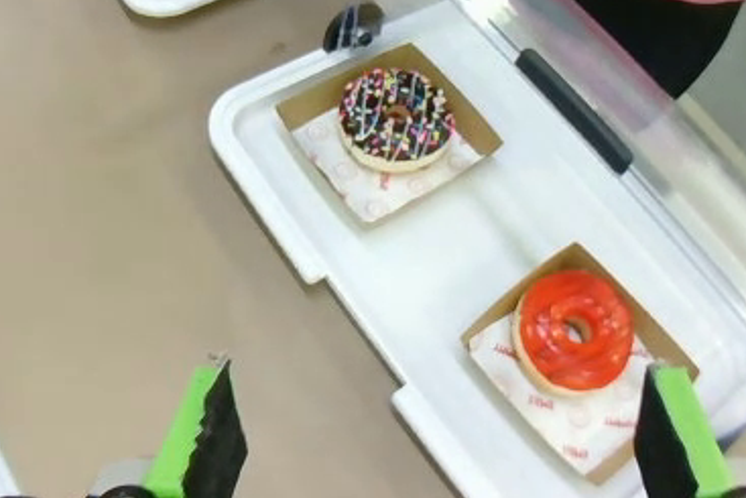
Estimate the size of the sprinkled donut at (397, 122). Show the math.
True size ≈ 9.1 cm
Edge pixels: (340, 120), (452, 120)
Apparent size = 452 − 340 = 112 px
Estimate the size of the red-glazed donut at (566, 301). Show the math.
True size ≈ 9.0 cm
Edge pixels: (554, 276), (592, 391)
Apparent size = √((592 − 554)² + (391 − 276)²) = 121 px
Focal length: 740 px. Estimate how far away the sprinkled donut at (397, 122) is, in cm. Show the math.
Distance = focal length × true size ÷ apparent size = 740 × 9.1 ÷ 112 = 60.1 cm
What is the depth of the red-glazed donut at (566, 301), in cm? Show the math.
Distance = focal length × true size ÷ apparent size = 740 × 9.0 ÷ 121 = 55.0 cm
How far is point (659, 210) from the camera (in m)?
0.40
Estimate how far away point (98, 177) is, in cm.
55.6
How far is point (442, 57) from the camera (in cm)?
67.0
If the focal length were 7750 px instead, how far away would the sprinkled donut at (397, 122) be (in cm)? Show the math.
Distance = focal length × true size ÷ apparent size = 7750 × 9.1 ÷ 112 = 629.7 cm
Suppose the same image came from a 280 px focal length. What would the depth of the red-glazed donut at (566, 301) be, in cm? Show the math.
Distance = focal length × true size ÷ apparent size = 280 × 9.0 ÷ 121 = 20.8 cm
